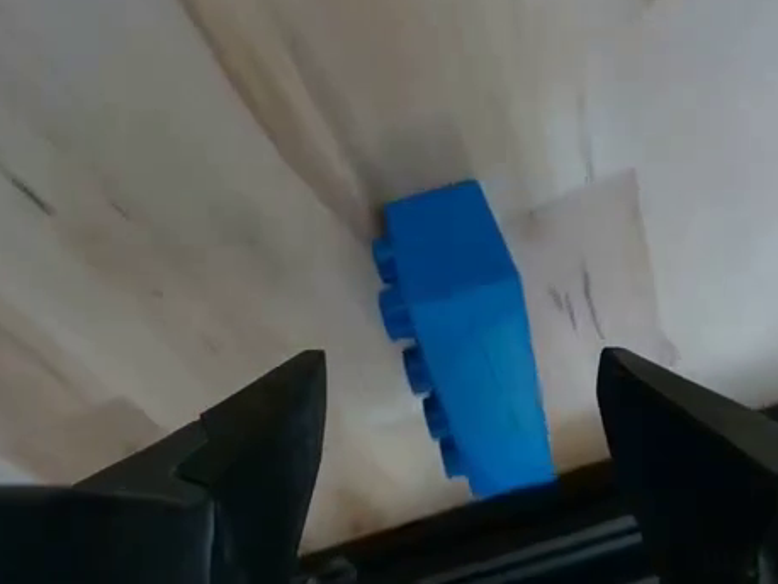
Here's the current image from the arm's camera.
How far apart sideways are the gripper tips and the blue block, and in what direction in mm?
Left by 2 mm
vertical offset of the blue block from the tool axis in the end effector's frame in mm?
Up by 17 mm
